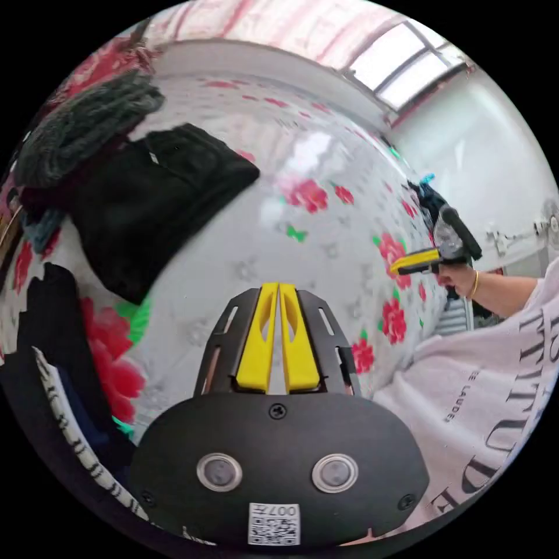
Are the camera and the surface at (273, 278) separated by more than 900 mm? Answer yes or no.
No.
